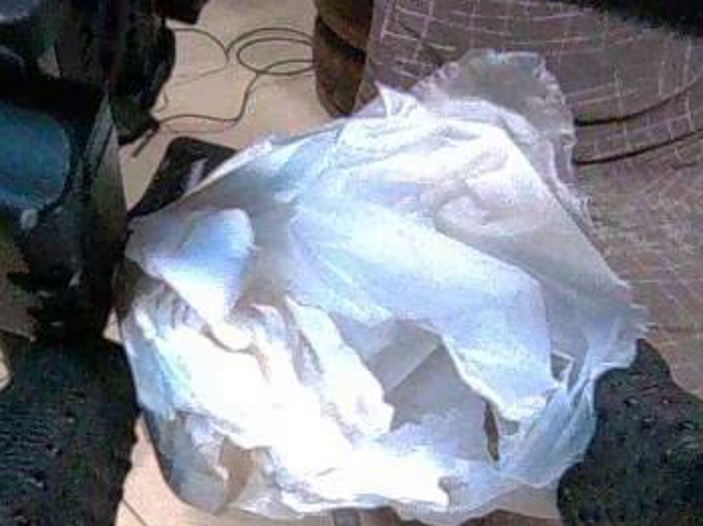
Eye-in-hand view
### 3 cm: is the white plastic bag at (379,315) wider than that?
Yes

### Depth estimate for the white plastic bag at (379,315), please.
About 8.7 cm.

